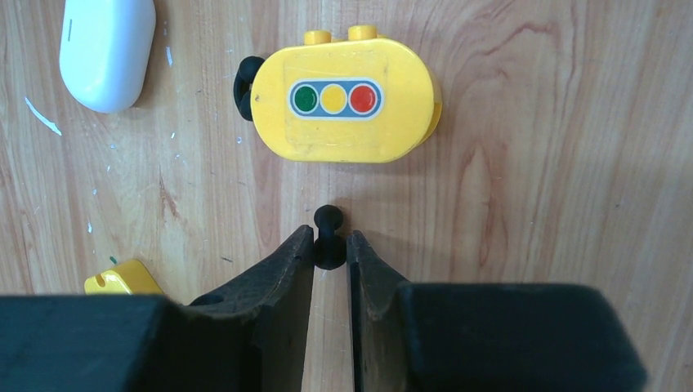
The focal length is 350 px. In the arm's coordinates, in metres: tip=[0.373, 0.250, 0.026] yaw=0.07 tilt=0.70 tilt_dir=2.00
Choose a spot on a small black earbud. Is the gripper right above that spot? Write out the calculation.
Small black earbud: at (329, 245)
Where the gripper would land: (328, 236)
Error right in the image ≈ 0.001 m
Error up in the image ≈ -0.003 m
Image right, in the arm's axes = (cos(yaw), sin(yaw)) = (cos(0.07), sin(0.07)) = (0.998, 0.070)
Image up, in the arm's axes = (-sin(yaw), cos(yaw)) = (-0.070, 0.998)
Move = error right · image right + error up · image up = 0.001 · (0.998, 0.070) + (-0.003) · (-0.070, 0.998) = (0.001, -0.003) m
New position = tip + move = (0.373, 0.250) + (0.001, -0.003) = (0.374, 0.247) m
Length of the move = √(0.001² + (-0.003)²) = 0.003 m
Lined up (within 0.02 m)? 0.003 < 0.02, so yes
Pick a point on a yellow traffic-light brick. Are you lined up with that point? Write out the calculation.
Yellow traffic-light brick: at (348, 102)
Where the gripper would land: (328, 236)
Error right in the image ≈ 0.016 m
Error up in the image ≈ 0.054 m
Image right, in the arm's axes = (cos(yaw), sin(yaw)) = (cos(0.07), sin(0.07)) = (0.998, 0.070)
Image up, in the arm's axes = (-sin(yaw), cos(yaw)) = (-0.070, 0.998)
Move = error right · image right + error up · image up = 0.016 · (0.998, 0.070) + 0.054 · (-0.070, 0.998) = (0.012, 0.055) m
New position = tip + move = (0.373, 0.250) + (0.012, 0.055) = (0.385, 0.305) m
Length of the move = √(0.012² + 0.055²) = 0.056 m
Lined up (within 0.02 m)? 0.056 ≥ 0.02, so no
